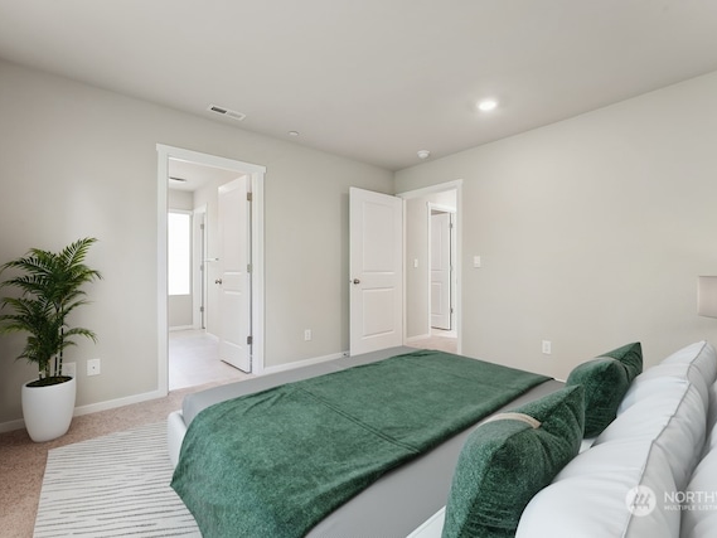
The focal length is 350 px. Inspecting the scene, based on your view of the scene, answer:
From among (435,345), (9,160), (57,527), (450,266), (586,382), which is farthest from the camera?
(450,266)

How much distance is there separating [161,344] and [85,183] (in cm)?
140

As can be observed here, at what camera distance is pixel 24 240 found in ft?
8.39

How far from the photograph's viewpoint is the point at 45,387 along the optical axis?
2288 millimetres

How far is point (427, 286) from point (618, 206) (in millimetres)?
3059

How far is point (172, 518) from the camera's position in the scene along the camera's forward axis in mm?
1600

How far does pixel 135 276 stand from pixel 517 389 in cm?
298

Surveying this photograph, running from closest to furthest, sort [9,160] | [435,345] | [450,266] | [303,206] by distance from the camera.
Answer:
[9,160] → [303,206] → [435,345] → [450,266]

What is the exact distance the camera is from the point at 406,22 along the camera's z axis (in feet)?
6.43

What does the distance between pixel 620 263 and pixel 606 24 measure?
1784 millimetres

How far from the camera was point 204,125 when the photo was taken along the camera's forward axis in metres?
3.31

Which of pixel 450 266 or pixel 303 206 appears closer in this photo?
pixel 303 206

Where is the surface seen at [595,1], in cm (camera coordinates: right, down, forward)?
(124, -139, 174)

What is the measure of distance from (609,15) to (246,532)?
281cm

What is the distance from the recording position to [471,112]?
9.88 ft

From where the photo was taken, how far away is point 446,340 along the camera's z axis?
207 inches

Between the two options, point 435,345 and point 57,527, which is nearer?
point 57,527

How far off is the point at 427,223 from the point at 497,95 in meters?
2.93

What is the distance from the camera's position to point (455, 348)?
15.7ft

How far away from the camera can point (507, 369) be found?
77.1 inches

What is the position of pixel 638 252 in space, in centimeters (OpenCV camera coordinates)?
(226, -13, 267)

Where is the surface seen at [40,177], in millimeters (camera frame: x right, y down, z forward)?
(-2269, -661, 2612)
